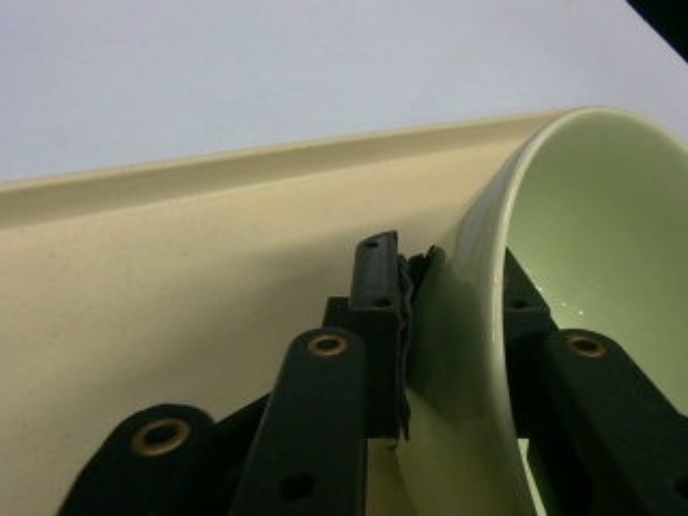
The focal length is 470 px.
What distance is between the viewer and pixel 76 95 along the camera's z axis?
17.7 cm

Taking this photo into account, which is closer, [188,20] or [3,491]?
[3,491]

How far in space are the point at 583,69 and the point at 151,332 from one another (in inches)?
13.52

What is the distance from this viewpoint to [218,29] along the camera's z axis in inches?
8.74

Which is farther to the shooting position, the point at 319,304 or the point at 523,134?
the point at 523,134

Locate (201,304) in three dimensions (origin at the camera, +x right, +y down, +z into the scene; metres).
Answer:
(-0.043, 0.014, 0.147)

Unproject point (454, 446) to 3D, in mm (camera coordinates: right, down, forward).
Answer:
(17, 29, 71)

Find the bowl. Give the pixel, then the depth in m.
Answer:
(620, 302), 0.134 m

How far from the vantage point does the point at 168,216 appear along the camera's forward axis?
0.159 meters

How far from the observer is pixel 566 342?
0.062 meters

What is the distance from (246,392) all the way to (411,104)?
0.552 ft

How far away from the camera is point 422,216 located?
196 mm

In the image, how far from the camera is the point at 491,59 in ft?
0.959

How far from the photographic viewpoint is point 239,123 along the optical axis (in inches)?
7.65

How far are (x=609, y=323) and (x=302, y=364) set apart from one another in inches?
4.58

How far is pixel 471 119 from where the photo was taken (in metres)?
0.250

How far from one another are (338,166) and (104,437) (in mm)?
123

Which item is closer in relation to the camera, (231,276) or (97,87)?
(231,276)
